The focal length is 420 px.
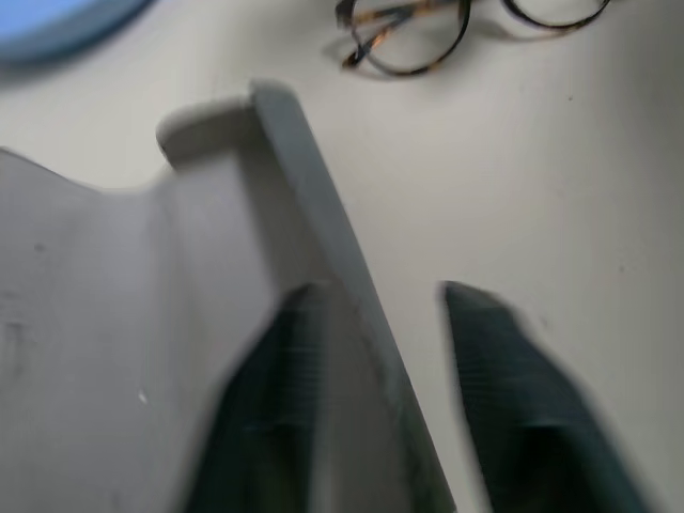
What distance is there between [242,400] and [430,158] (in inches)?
4.92

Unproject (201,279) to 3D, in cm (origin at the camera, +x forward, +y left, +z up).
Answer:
(16.2, 5.4, -0.8)

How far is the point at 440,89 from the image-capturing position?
17.5cm

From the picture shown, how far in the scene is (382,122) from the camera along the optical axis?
0.175m

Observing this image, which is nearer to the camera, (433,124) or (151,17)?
(433,124)

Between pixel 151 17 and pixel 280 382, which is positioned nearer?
pixel 280 382

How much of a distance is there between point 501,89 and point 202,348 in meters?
0.153

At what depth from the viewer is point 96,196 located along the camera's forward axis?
0.192 meters

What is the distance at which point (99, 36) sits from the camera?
25.1 centimetres

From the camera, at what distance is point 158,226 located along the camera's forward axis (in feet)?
0.586

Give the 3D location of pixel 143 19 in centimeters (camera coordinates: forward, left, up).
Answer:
(25.3, 12.1, 14.5)

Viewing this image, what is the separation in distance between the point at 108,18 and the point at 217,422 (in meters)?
0.272

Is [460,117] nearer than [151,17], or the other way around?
[460,117]

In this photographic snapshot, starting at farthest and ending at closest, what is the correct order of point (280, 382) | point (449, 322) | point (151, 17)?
point (151, 17) > point (449, 322) > point (280, 382)

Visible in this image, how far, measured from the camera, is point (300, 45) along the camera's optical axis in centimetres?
20.6

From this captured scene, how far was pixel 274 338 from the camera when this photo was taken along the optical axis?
0.076 meters

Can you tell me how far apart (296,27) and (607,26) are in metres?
0.140

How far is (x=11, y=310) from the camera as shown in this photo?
156mm

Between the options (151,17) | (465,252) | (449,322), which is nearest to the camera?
(449,322)

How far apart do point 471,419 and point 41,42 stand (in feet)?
0.960

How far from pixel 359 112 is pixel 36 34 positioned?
196 mm

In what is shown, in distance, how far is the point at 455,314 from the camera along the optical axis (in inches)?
3.44

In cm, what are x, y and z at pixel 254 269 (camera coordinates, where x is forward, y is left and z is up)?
(15.7, 3.2, -0.4)
